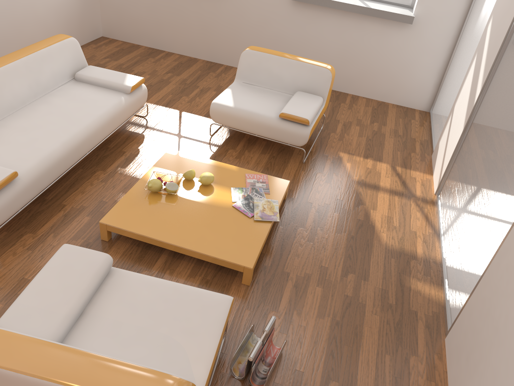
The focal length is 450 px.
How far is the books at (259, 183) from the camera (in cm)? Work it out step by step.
Edges: (245, 183), (268, 183)
Physical size ≈ 17.1 cm
Size in the image = 268 − 245 = 23 px
Depth = focal length × physical size ÷ size in the image = 450 × 17.1 ÷ 23 = 334.6 cm
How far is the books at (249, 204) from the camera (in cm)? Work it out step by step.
Edges: (257, 193), (243, 213)
Physical size ≈ 17.1 cm
Size in the image = √((257 − 243)² + (213 − 193)²) = 24 px
Depth = focal length × physical size ÷ size in the image = 450 × 17.1 ÷ 24 = 320.6 cm
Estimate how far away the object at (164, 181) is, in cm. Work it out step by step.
Edges: (147, 181), (180, 184)
Physical size ≈ 22.9 cm
Size in the image = √((180 − 147)² + (184 − 181)²) = 33 px
Depth = focal length × physical size ÷ size in the image = 450 × 22.9 ÷ 33 = 312.3 cm
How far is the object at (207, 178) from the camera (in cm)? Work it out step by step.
Edges: (198, 178), (214, 178)
Physical size ≈ 11.2 cm
Size in the image = 214 − 198 = 16 px
Depth = focal length × physical size ÷ size in the image = 450 × 11.2 ÷ 16 = 315.0 cm
